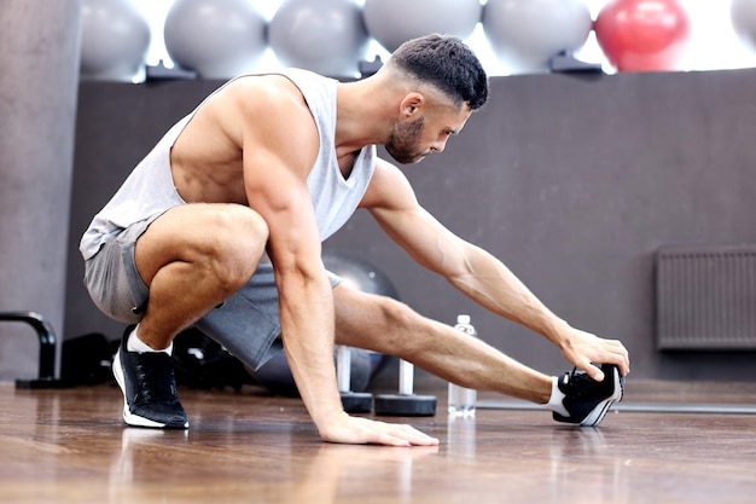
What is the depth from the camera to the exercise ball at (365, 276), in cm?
459.0
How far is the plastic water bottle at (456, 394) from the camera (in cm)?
307.0
